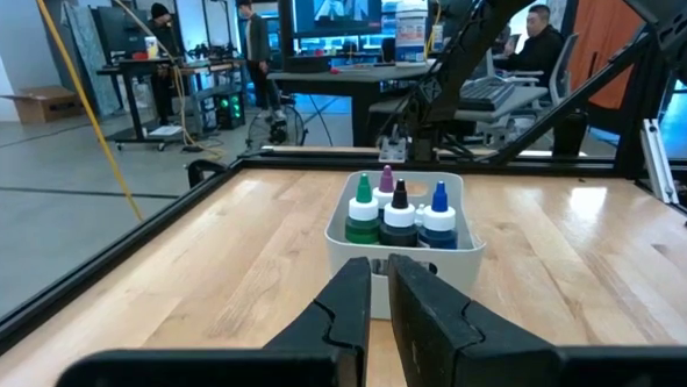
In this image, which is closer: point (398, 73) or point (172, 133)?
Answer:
point (398, 73)
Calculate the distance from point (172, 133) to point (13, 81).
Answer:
2.56 m
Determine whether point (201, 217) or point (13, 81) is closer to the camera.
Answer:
point (201, 217)
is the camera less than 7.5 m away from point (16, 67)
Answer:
yes
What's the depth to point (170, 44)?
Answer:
4.22 m
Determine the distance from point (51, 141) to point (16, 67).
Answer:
1.29 m
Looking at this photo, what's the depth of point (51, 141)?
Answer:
4.74 m
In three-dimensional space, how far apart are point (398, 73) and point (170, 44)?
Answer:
3.95 m
